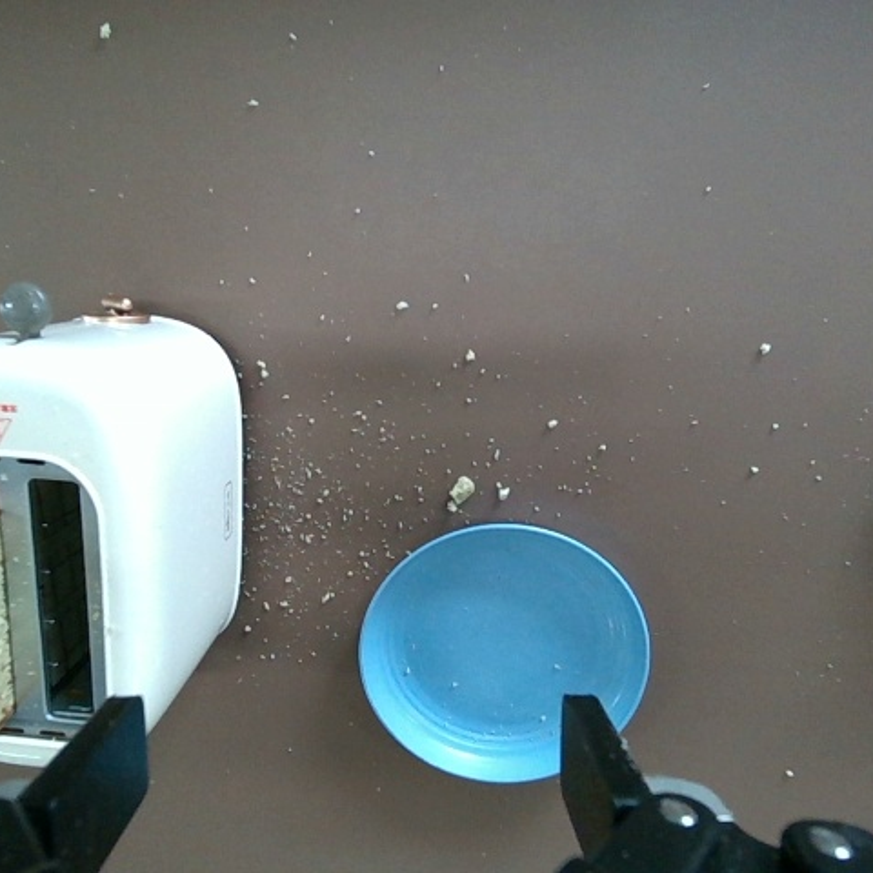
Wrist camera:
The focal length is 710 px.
For the fingers to line up with the toaster seen at 97,422, the hand should shift 126 millimetres left.
From the fingertips, the distance to the blue plate seen at 501,619 comes to 346 millimetres.
The axial distance from the jaws to the toaster seen at 97,422 is 156 millimetres.
The gripper, to aim squarely at the toaster seen at 97,422, must move in the image up.
